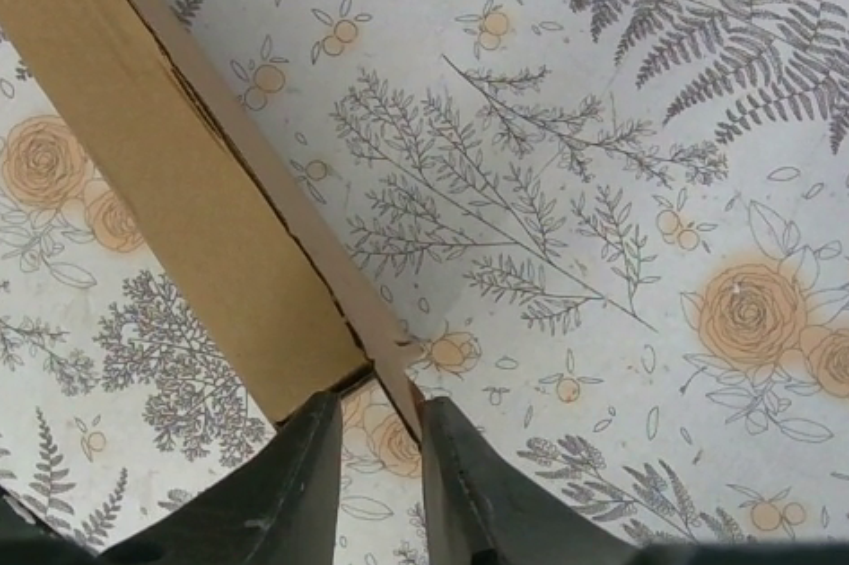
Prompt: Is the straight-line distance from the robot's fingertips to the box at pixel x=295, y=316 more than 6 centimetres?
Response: no

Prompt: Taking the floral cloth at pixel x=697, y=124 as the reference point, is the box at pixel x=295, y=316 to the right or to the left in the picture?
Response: left

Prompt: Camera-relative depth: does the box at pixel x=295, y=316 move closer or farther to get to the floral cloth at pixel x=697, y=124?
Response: farther

